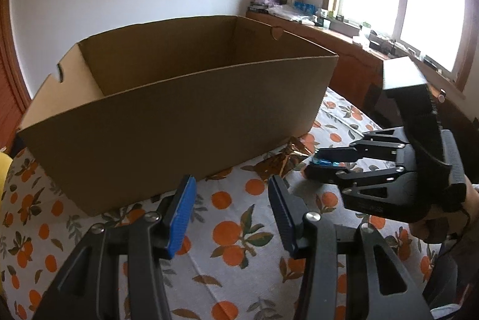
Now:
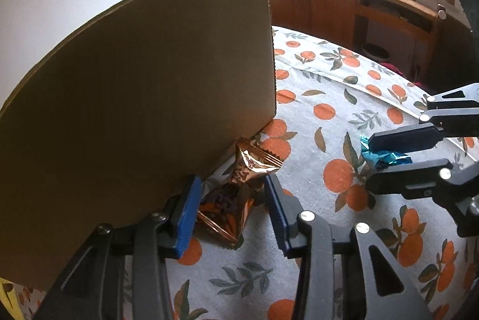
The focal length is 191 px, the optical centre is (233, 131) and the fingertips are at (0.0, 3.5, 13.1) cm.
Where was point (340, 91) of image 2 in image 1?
[346, 130]
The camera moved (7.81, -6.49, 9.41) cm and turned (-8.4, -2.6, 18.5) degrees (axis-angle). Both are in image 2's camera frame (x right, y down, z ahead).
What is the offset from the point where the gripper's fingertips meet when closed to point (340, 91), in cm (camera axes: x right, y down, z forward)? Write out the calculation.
Same point in image 1: (346, 130)
Lens distortion: too large to triangulate
Depth by eye ≈ 18.6 cm
Right of the camera ≈ 12.0 cm
Down from the camera ≈ -4.6 cm
From the fingertips = (right, down, depth) - fingertips = (12.0, -4.6, 18.6) - (0.0, 3.5, 13.1) = (12.0, -8.1, 5.5) cm
Between the fingers? no
